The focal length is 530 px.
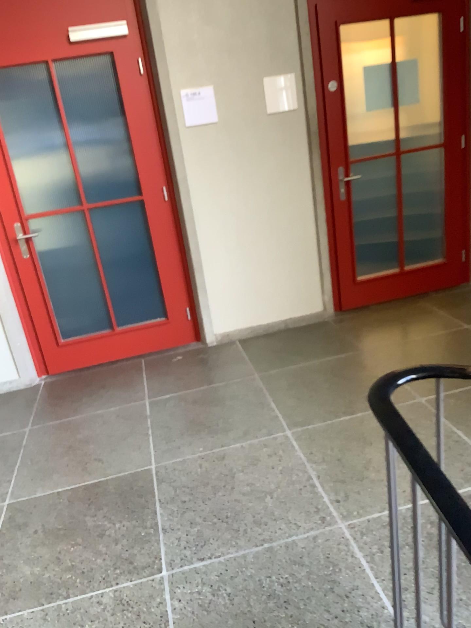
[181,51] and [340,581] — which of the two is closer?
[340,581]

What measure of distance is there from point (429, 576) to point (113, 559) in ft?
3.76

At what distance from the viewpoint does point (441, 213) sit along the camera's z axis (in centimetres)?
400

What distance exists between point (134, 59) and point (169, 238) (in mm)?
1129

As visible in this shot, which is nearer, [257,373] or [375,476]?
[375,476]

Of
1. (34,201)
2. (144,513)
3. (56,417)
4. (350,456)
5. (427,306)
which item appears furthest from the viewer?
(427,306)

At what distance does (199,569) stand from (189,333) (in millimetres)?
2117

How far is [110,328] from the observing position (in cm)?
375

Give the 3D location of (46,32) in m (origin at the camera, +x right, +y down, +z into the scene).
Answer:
(-1.12, -1.65, 3.11)

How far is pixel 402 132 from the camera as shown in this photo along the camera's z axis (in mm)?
3764

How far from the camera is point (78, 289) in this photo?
11.8ft

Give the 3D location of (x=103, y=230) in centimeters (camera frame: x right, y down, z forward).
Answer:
(-89, -55, 354)

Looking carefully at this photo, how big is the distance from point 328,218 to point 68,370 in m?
2.14

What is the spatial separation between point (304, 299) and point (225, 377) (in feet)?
3.23

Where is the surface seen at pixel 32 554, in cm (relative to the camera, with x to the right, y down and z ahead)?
(-82, 97, 211)

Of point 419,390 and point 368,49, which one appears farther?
point 368,49

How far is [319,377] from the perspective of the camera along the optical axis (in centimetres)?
315

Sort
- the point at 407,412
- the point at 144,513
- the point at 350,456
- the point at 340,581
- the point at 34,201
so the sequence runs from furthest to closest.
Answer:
the point at 34,201
the point at 407,412
the point at 350,456
the point at 144,513
the point at 340,581

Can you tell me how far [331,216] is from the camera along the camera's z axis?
12.4 ft

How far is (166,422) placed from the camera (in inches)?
115

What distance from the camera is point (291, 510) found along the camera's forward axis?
2145 millimetres

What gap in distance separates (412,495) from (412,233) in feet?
10.2

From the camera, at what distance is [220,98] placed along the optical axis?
11.0 ft
